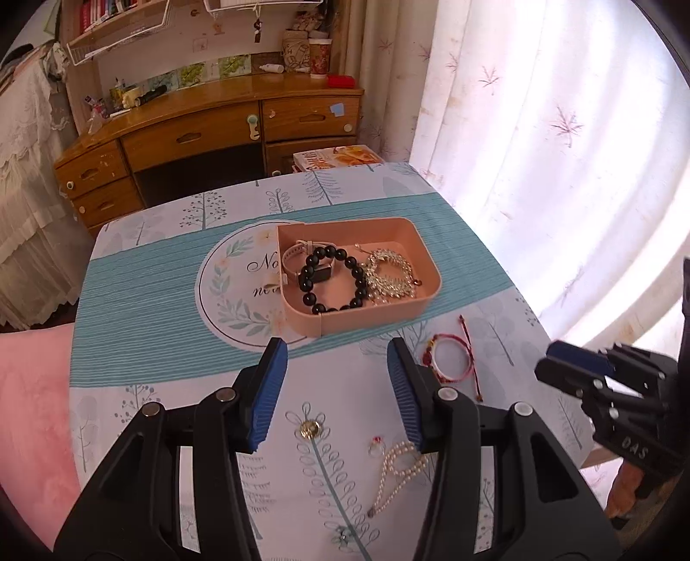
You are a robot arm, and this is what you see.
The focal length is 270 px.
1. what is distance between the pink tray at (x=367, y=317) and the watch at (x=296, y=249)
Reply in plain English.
The 3D distance between the pink tray at (x=367, y=317) and the watch at (x=296, y=249) comes to 13.2cm.
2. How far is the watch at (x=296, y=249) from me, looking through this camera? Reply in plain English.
The estimated depth of the watch at (x=296, y=249) from the camera is 33.7cm.
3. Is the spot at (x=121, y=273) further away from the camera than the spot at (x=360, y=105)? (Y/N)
N
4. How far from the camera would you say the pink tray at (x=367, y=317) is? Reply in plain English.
From the viewpoint of this photo, the pink tray at (x=367, y=317) is 26.7cm away.
